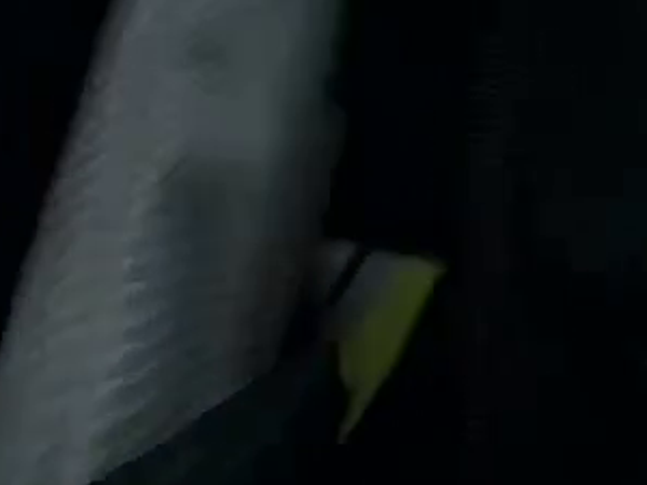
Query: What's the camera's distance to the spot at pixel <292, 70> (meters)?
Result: 0.117 m.
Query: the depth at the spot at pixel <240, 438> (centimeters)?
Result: 7.2 cm.
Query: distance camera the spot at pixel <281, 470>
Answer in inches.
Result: 2.9 in.
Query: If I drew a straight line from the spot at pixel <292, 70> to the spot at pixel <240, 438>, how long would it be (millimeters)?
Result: 66 mm.
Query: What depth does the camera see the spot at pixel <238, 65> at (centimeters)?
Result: 11.4 cm.
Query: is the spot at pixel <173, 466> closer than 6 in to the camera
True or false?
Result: True.
